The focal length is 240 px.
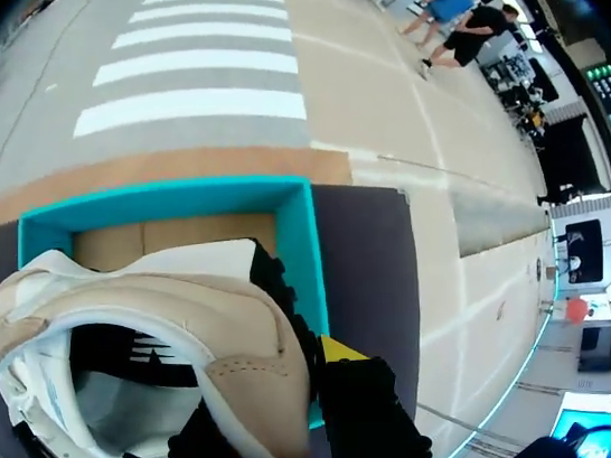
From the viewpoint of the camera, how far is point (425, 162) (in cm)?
175.1

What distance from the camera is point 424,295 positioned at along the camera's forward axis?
1.51 m

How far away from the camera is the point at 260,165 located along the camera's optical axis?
1.14 meters

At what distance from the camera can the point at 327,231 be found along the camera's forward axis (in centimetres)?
42.0

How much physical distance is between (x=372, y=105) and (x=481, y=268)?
1.89 metres

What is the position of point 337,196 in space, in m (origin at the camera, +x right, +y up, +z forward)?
(0.060, 0.062, 0.442)

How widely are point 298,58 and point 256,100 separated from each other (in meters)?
0.66

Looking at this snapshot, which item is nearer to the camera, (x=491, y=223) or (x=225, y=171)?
(x=225, y=171)

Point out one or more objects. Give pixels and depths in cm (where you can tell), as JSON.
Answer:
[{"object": "shoebox", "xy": [152, 190], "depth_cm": 19.6}, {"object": "shoe", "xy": [152, 311]}]

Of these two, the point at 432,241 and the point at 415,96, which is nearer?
the point at 432,241

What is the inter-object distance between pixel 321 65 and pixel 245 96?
0.79 m

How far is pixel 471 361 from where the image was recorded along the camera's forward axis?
1.74 metres

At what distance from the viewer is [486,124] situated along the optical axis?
108.21 inches

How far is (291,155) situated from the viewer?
1.22 meters

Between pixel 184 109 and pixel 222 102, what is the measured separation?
0.689 ft

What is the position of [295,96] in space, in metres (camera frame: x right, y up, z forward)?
(-0.054, 0.816, 1.290)

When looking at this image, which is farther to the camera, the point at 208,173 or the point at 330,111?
the point at 330,111

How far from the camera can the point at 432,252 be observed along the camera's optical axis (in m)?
1.60
